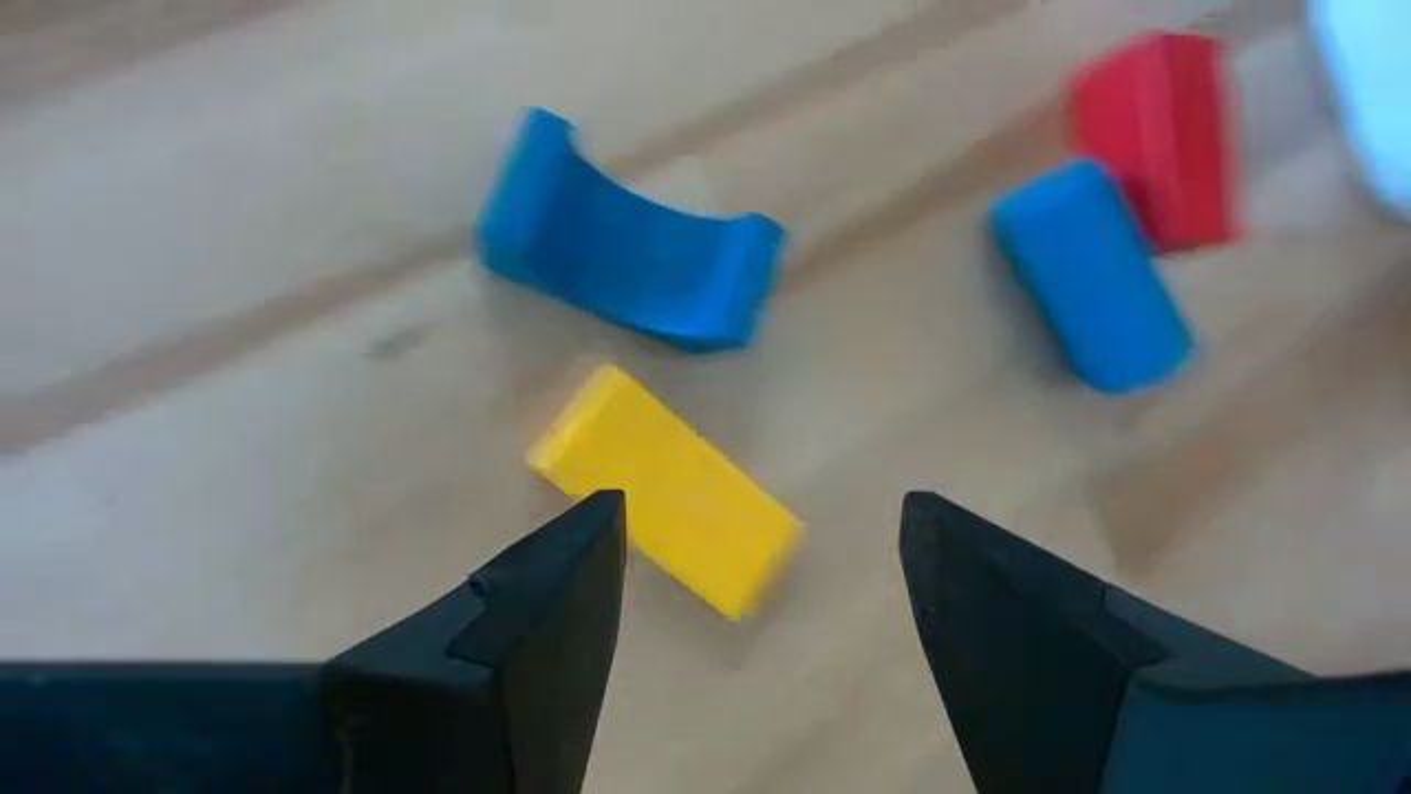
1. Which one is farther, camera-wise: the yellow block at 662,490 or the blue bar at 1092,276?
The blue bar sits farther back.
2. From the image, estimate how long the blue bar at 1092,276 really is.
Somewhere around 2.7 inches.
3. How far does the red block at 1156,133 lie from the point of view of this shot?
Depth: 8.0 inches.
